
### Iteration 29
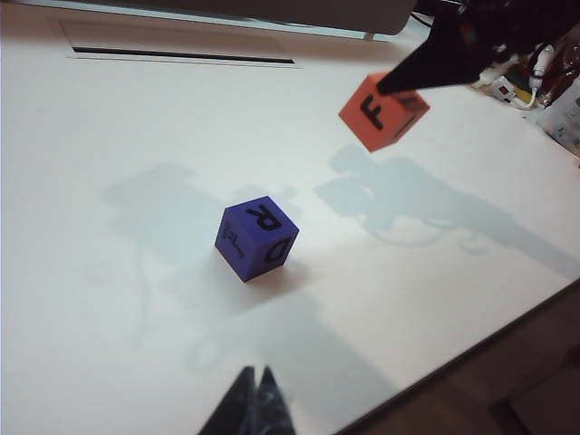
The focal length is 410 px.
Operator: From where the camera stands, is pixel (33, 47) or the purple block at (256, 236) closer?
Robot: the purple block at (256, 236)
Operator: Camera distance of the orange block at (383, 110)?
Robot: about 36.0 cm
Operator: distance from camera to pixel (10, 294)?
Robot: about 30.3 cm
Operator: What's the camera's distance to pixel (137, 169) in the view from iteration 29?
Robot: about 43.9 cm

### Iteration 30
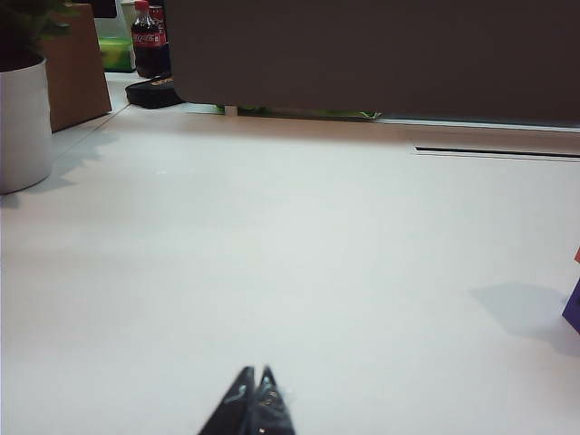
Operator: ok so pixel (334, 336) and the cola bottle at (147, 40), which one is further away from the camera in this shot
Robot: the cola bottle at (147, 40)
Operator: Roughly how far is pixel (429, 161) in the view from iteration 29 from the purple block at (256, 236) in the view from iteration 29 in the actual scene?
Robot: about 41.7 cm
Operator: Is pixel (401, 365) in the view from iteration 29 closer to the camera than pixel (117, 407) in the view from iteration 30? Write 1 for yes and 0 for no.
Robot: 0
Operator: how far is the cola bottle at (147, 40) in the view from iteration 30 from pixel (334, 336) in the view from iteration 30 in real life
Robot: about 90.4 cm
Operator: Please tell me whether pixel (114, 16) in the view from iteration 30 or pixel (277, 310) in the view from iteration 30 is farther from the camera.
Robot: pixel (114, 16) in the view from iteration 30
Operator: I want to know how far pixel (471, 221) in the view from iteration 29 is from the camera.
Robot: about 58.3 cm
